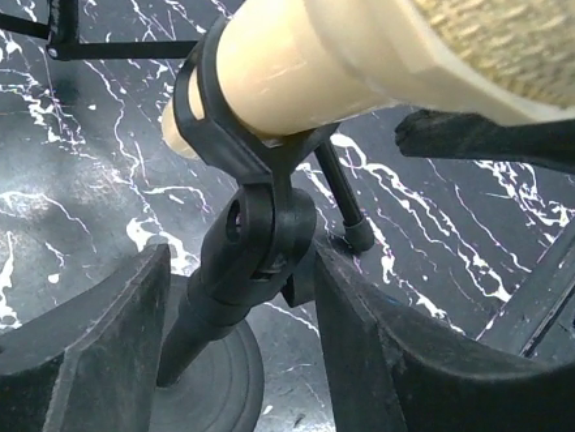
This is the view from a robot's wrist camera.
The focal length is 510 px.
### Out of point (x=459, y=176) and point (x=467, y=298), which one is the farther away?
Point (x=459, y=176) is further.

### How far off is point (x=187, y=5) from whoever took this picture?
The camera is 42.1 cm from point (x=187, y=5).

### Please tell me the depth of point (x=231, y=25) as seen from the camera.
Looks like 11.3 cm.

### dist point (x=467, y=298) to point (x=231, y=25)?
That's roughly 31.9 cm.

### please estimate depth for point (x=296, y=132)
Close to 12.2 cm.

